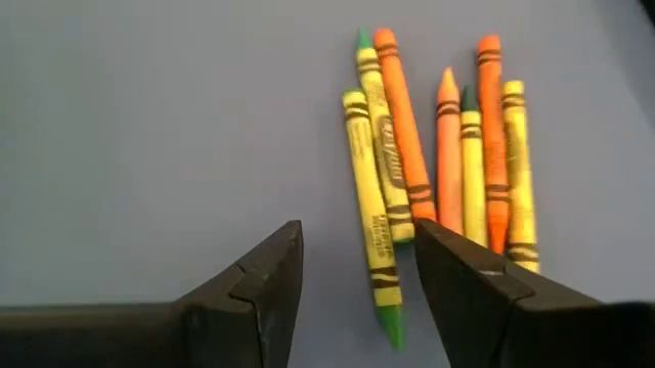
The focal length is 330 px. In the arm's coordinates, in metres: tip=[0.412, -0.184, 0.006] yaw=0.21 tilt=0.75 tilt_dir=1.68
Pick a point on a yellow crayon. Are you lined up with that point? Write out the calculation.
Yellow crayon: at (390, 167)
Going straight down, the gripper lands at: (355, 241)
Gap right in the picture ≈ 0.011 m
Gap up in the picture ≈ 0.025 m
Picture right, in the arm's axes = (cos(yaw), sin(yaw)) = (cos(0.21), sin(0.21)) = (0.978, 0.208)
Picture up, in the arm's axes = (-sin(yaw), cos(yaw)) = (-0.208, 0.978)
Move = gap right × picture right + gap up × picture up = 0.011 × (0.978, 0.208) + 0.025 × (-0.208, 0.978) = (0.006, 0.027) m
New position = tip + move = (0.412, -0.184) + (0.006, 0.027) = (0.418, -0.157) m
Length of the move = √(0.006² + 0.027²) = 0.028 m
Lined up (within 0.02 m)? 0.028 ≥ 0.02, so no
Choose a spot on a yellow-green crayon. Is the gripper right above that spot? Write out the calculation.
Yellow-green crayon: at (385, 280)
Going straight down, the gripper lands at: (355, 241)
Gap right in the picture ≈ 0.008 m
Gap up in the picture ≈ -0.013 m
Picture right, in the arm's axes = (cos(yaw), sin(yaw)) = (cos(0.21), sin(0.21)) = (0.978, 0.208)
Picture up, in the arm's axes = (-sin(yaw), cos(yaw)) = (-0.208, 0.978)
Move = gap right × picture right + gap up × picture up = 0.008 × (0.978, 0.208) + (-0.013) × (-0.208, 0.978) = (0.011, -0.011) m
New position = tip + move = (0.412, -0.184) + (0.011, -0.011) = (0.423, -0.195) m
Length of the move = √(0.011² + (-0.011)²) = 0.016 m
Lined up (within 0.02 m)? 0.016 < 0.02, so yes
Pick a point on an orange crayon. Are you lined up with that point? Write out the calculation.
Orange crayon: at (424, 210)
Going straight down, the gripper lands at: (355, 241)
Gap right in the picture ≈ 0.022 m
Gap up in the picture ≈ 0.010 m
Picture right, in the arm's axes = (cos(yaw), sin(yaw)) = (cos(0.21), sin(0.21)) = (0.978, 0.208)
Picture up, in the arm's axes = (-sin(yaw), cos(yaw)) = (-0.208, 0.978)
Move = gap right × picture right + gap up × picture up = 0.022 × (0.978, 0.208) + 0.010 × (-0.208, 0.978) = (0.019, 0.014) m
New position = tip + move = (0.412, -0.184) + (0.019, 0.014) = (0.431, -0.170) m
Length of the move = √(0.019² + 0.014²) = 0.024 m
Lined up (within 0.02 m)? 0.024 ≥ 0.02, so no
